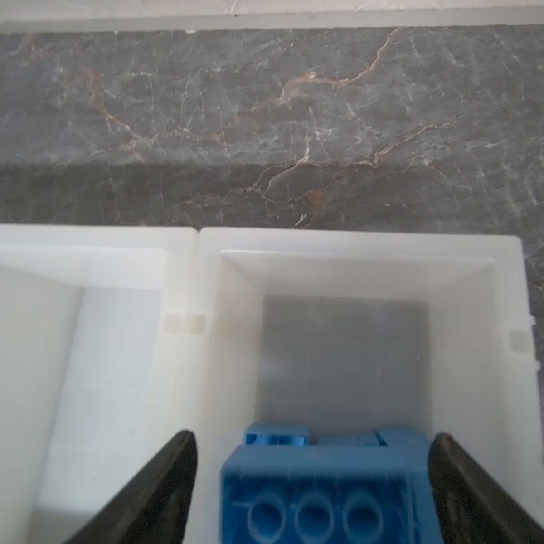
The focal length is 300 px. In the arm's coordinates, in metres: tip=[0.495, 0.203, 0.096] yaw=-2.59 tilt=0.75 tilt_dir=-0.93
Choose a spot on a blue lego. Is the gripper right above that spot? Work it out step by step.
Blue lego: at (343, 490)
Going straight down, the gripper lands at: (323, 410)
Error right in the image ≈ 0.009 m
Error up in the image ≈ -0.015 m
Image right, in the arm's axes = (cos(yaw), sin(yaw)) = (cos(-2.59), sin(-2.59)) = (-0.852, -0.524)
Image up, in the arm's axes = (-sin(yaw), cos(yaw)) = (0.524, -0.852)
Move = error right * image right + error up * image up = 0.009 * (-0.852, -0.524) + (-0.015) * (0.524, -0.852) = (-0.016, 0.008) m
Goal = tip + move = (0.495, 0.203) + (-0.016, 0.008) = (0.479, 0.211) m
Length of the move = sqrt((-0.016)^2 + 0.008^2) = 0.018 m
Lined up (within 0.02 m)? 0.018 < 0.02, so yes
